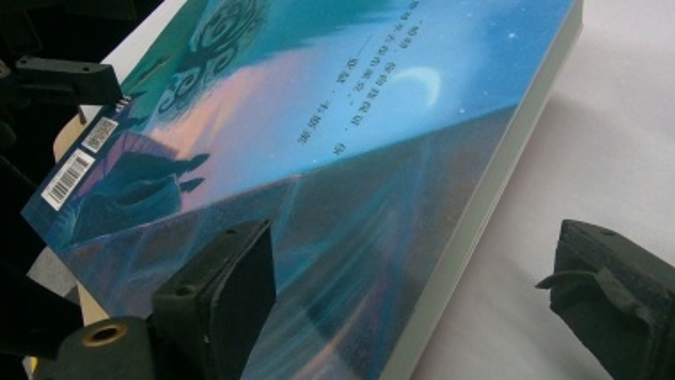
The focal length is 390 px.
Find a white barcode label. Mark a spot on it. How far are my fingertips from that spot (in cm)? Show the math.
Where the fingertips would meet: pixel (407, 237), depth ≈ 11.2 cm
White barcode label: pixel (73, 168), depth ≈ 21.6 cm
Ahead = object depth - fingertip depth = 21.6 - 11.2 = 10.4 cm
Right of the fingertips ≈ -17.9 cm
Down from the fingertips ≈ -3.2 cm
Straight-line distance = √(ahead² + right² + down²) = √(10.4² + (-17.9)² + (-3.2)²) = 20.9 cm
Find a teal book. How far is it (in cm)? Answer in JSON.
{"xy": [342, 132], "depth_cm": 15.5}
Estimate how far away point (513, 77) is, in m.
0.124
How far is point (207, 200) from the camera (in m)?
0.169
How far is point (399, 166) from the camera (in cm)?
12.7
